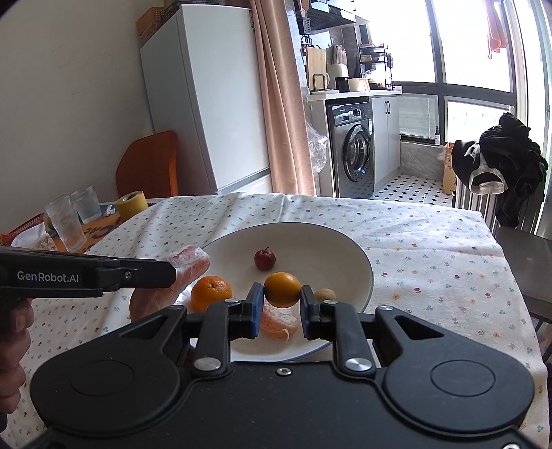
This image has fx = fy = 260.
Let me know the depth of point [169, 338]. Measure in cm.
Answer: About 6.7 centimeters.
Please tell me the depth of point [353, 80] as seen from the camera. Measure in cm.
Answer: About 170.7 centimeters.
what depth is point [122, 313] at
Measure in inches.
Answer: About 10.6 inches.
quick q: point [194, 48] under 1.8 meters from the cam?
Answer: Yes.
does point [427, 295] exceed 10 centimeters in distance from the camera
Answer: Yes.
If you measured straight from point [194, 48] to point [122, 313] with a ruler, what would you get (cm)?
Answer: About 101.6 centimeters.
